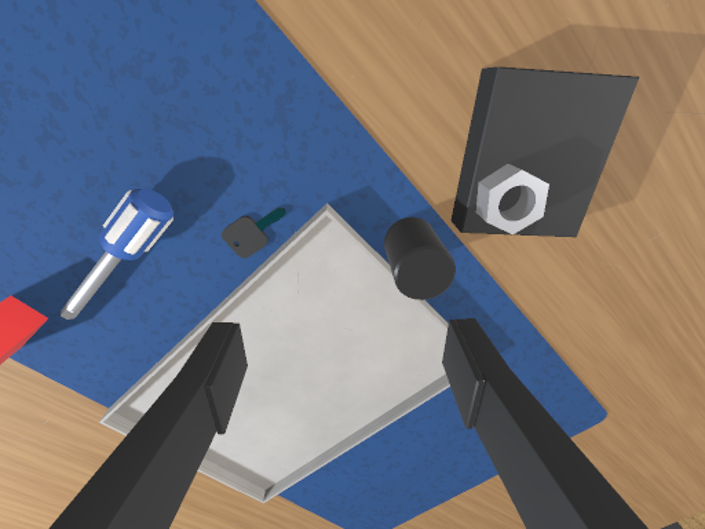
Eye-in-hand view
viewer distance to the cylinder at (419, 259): 7 inches
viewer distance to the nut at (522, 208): 8 inches
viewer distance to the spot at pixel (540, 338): 11 inches
